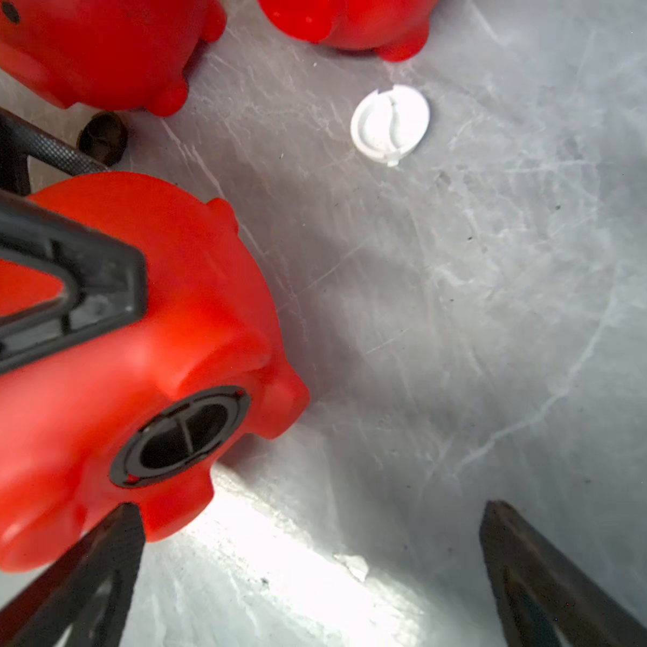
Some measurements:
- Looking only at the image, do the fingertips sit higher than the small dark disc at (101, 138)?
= no
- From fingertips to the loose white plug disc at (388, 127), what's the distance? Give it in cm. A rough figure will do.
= 16
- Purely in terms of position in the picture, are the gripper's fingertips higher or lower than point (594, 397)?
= lower
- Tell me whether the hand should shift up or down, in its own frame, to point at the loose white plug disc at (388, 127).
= up
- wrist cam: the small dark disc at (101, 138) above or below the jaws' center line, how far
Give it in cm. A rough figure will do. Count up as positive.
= 8
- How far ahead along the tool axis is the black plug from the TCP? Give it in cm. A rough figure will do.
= 2
